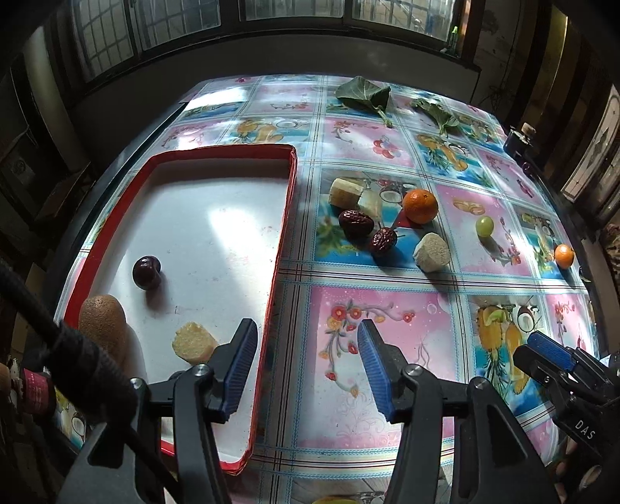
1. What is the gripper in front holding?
Nothing, its jaws are open.
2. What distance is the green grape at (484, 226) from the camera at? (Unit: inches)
The distance between the lens and the green grape at (484, 226) is 8.2 in.
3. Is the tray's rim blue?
No, it's red.
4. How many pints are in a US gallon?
Eight pints.
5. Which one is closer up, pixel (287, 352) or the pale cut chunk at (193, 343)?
Of pixel (287, 352) and the pale cut chunk at (193, 343), the one in front from the camera's view is the pale cut chunk at (193, 343).
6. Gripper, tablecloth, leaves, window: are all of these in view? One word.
Yes
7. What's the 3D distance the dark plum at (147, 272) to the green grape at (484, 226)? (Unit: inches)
The real-world distance between the dark plum at (147, 272) and the green grape at (484, 226) is approximately 13.1 in.
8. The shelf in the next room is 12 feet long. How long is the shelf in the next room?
The shelf is 12 feet long.
